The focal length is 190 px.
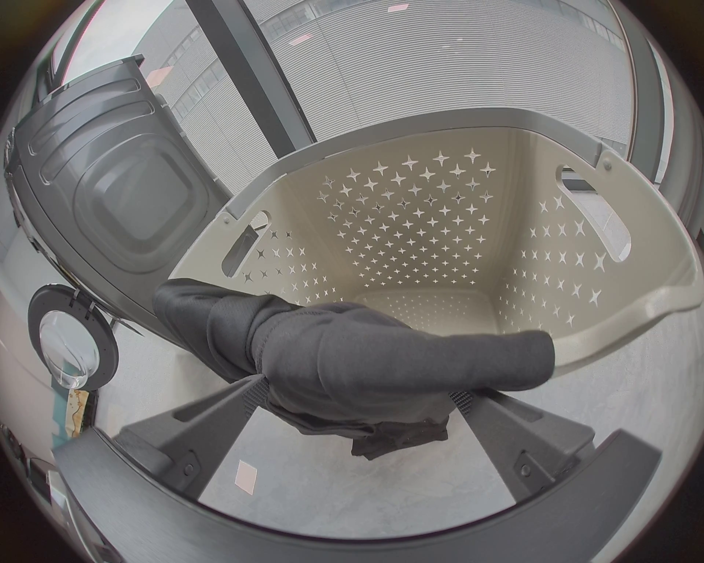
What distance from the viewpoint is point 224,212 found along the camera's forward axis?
0.20 meters

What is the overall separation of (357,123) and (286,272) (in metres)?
0.53

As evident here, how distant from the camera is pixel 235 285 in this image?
212 millimetres

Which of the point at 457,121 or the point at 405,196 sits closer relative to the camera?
the point at 457,121

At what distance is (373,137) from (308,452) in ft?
1.82

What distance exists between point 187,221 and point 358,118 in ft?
1.82

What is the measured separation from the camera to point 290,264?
0.30 meters

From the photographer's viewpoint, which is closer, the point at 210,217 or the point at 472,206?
the point at 472,206

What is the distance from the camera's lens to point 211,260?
0.18 metres

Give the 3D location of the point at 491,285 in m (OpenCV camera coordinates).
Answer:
(0.278, 0.009, 0.329)

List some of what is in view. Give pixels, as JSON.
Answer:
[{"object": "dark garment", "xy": [366, 352]}]

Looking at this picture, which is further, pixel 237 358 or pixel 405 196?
pixel 405 196

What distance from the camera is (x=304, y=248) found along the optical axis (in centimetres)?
32.7

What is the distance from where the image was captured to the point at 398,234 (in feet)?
1.06

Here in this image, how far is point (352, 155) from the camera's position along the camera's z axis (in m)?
0.23

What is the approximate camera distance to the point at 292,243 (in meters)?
0.30

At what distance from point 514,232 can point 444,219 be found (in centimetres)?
10.9

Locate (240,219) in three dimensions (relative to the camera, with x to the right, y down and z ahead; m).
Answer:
(-0.145, -0.081, 0.220)
